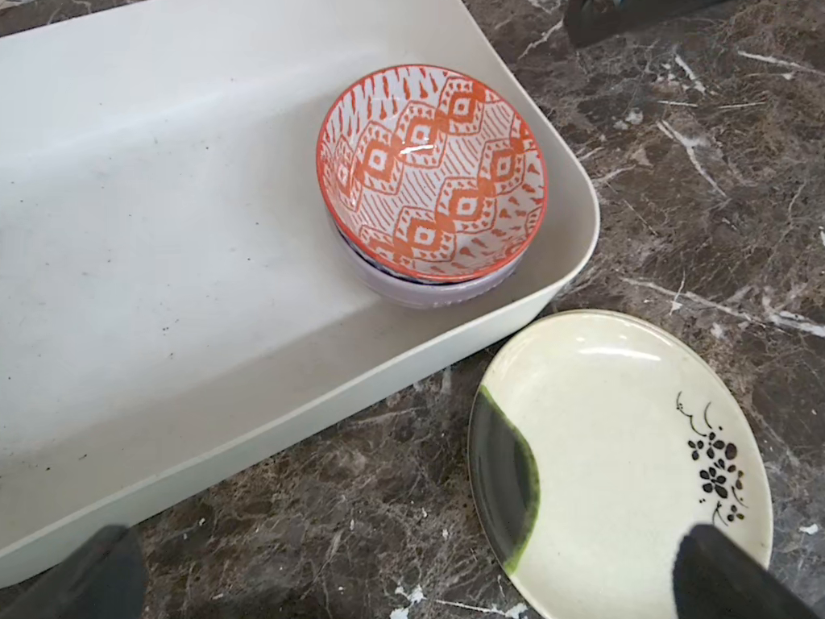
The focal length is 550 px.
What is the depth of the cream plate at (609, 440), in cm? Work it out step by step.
Actual size ≈ 15.1 cm
Edge pixels: (515, 584), (713, 372)
Size in pixels = sqrt((713 - 515)^2 + (584 - 372)^2) = 290 px
Depth = focal length * actual size / size in pixels = 550 * 15.1 / 290 = 28.6 cm
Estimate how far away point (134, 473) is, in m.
0.275
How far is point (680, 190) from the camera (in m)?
0.380
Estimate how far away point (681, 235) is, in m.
0.363
